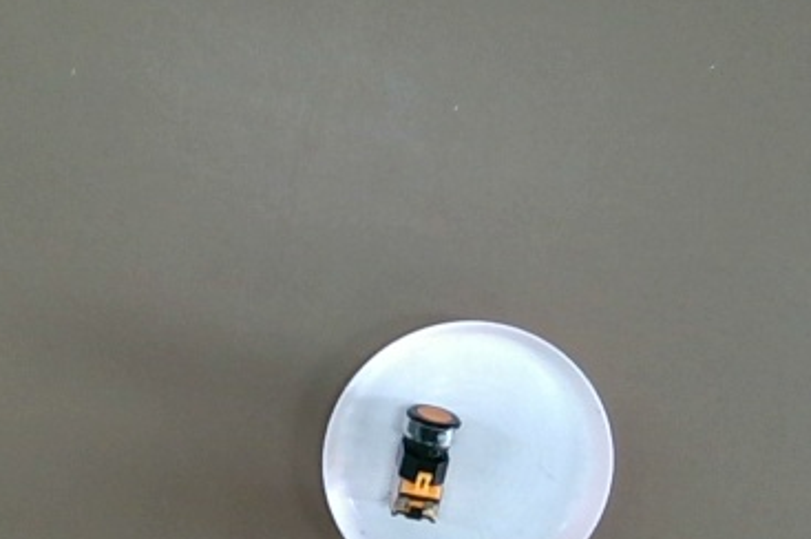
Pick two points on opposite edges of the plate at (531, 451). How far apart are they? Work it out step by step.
Real span ≈ 18.6 cm
Edge pixels: (323, 461), (613, 461)
Apparent span = 613 - 323 = 290 px
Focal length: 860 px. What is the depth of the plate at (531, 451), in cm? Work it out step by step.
Distance = focal length × real span / apparent span = 860 × 18.6 / 290 = 55.2 cm
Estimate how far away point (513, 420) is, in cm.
55.4
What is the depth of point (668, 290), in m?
0.547
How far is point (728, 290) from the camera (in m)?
0.546
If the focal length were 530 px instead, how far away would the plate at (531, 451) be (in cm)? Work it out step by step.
Distance = focal length × real span / apparent span = 530 × 18.6 / 290 = 34.0 cm
